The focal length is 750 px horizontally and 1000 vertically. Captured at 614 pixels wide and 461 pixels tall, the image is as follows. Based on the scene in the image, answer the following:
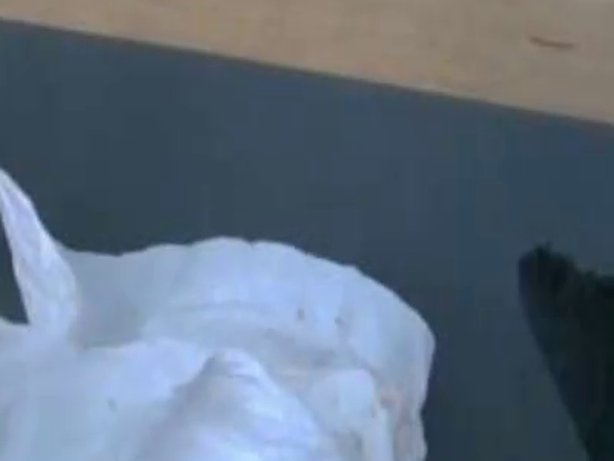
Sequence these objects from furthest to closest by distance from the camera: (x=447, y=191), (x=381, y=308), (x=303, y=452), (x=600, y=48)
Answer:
(x=600, y=48) > (x=447, y=191) > (x=381, y=308) > (x=303, y=452)

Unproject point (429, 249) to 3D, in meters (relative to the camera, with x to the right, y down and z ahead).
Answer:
(0.029, 0.004, 0.195)

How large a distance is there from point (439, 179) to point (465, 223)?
0.01m

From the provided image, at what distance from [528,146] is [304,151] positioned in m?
0.06

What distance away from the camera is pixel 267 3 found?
0.23m

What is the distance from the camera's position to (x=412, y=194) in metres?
0.20

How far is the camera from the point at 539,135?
21.9 centimetres

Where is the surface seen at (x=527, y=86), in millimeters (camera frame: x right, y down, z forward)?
(61, -30, 230)

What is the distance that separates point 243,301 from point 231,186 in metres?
0.04

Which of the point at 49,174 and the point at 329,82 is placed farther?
the point at 329,82

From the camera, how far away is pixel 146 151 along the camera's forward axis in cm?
19.1

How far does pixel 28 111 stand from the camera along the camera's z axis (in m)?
0.19

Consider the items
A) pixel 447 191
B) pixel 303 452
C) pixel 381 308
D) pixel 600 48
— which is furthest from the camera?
pixel 600 48

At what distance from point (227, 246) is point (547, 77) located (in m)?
0.11

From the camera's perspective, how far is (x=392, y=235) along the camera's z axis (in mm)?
195

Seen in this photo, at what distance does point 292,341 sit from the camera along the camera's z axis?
15.5 centimetres

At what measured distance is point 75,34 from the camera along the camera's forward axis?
20.4 centimetres

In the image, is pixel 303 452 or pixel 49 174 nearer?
pixel 303 452

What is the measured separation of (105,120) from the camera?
0.632 feet

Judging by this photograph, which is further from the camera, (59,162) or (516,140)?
(516,140)

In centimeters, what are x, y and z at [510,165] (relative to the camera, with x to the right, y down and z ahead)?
(5.2, -1.3, 21.2)

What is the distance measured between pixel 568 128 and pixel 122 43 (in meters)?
0.12

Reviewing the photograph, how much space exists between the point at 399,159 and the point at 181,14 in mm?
70
